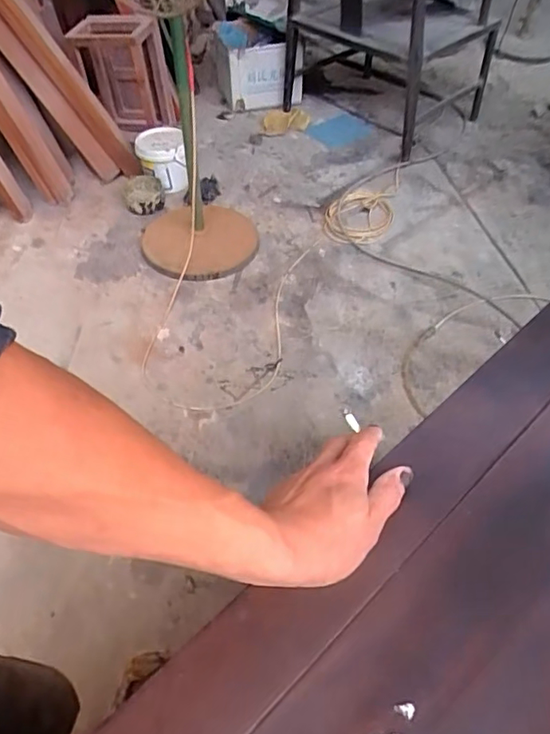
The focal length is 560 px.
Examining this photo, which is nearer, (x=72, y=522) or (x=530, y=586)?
(x=72, y=522)

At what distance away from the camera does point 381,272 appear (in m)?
1.77

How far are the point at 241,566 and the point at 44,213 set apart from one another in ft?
7.03

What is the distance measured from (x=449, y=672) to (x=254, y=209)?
72.67 inches

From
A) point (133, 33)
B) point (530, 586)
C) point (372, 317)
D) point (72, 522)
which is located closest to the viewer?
point (72, 522)

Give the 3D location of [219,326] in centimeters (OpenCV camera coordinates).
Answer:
(-16.6, -12.1, 168.3)

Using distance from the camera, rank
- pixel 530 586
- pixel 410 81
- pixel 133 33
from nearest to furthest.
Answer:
pixel 530 586 → pixel 410 81 → pixel 133 33

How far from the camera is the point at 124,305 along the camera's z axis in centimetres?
179.8

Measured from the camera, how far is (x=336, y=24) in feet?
6.10

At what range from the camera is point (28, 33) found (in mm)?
2062

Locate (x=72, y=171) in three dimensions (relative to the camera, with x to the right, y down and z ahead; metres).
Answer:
(-0.819, -0.790, 2.272)

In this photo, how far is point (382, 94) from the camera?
7.083 ft

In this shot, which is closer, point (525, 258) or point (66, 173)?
point (525, 258)

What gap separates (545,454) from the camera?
449 millimetres

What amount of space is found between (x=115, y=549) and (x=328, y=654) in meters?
0.15

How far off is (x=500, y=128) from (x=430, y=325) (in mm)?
934

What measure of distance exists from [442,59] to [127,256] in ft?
4.42

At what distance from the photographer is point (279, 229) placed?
6.335ft

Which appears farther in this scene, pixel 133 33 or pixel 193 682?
pixel 133 33

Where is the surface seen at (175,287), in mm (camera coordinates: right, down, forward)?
(-321, -256, 1811)

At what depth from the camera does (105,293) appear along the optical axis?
6.026 ft

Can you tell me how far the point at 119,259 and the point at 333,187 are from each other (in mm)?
810

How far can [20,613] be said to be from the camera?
115.6 centimetres
